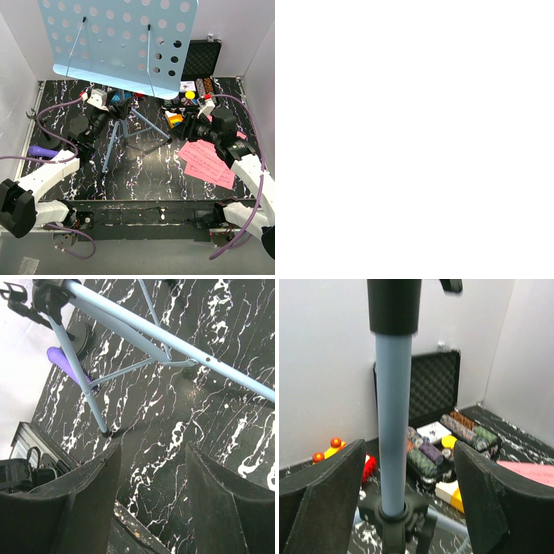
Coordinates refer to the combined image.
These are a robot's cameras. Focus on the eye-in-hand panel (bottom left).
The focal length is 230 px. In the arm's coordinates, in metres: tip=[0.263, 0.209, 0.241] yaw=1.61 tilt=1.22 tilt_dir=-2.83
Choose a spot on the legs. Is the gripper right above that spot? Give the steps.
Legs: at (172, 336)
Going straight down, the gripper lands at: (246, 466)
Error right in the image ≈ -0.023 m
Error up in the image ≈ 0.132 m
Image right, in the arm's axes = (cos(yaw), sin(yaw)) = (cos(1.61), sin(1.61)) = (-0.039, 0.999)
Image up, in the arm's axes = (-sin(yaw), cos(yaw)) = (-0.999, -0.039)
Move = error right × image right + error up × image up = -0.023 × (-0.039, 0.999) + 0.132 × (-0.999, -0.039) = (-0.131, -0.028) m
New position = tip + move = (0.263, 0.209) + (-0.131, -0.028) = (0.132, 0.181) m
Length of the move = √((-0.131)² + (-0.028)²) = 0.134 m
Lined up (within 0.02 m)? 0.134 ≥ 0.02, so no
